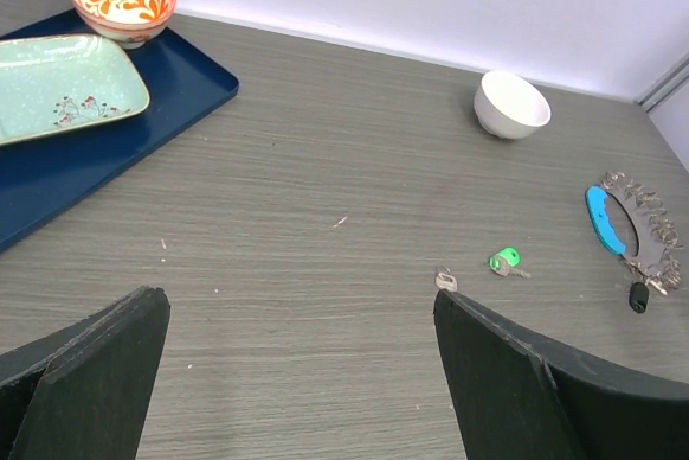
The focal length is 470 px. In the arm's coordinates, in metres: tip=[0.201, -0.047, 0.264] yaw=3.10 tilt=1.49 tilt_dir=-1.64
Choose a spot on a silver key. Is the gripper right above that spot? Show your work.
Silver key: at (501, 267)
Going straight down, the gripper lands at: (212, 449)
Error right in the image ≈ 0.302 m
Error up in the image ≈ 0.205 m
Image right, in the arm's axes = (cos(yaw), sin(yaw)) = (cos(3.10), sin(3.10)) = (-0.999, 0.042)
Image up, in the arm's axes = (-sin(yaw), cos(yaw)) = (-0.042, -0.999)
Move = error right · image right + error up · image up = 0.302 · (-0.999, 0.042) + 0.205 · (-0.042, -0.999) = (-0.310, -0.192) m
Target = tip + move = (0.201, -0.047) + (-0.310, -0.192) = (-0.109, -0.239) m
Distance to move = √((-0.310)² + (-0.192)²) = 0.365 m
Lined up (within 0.02 m)? 0.365 ≥ 0.02, so no
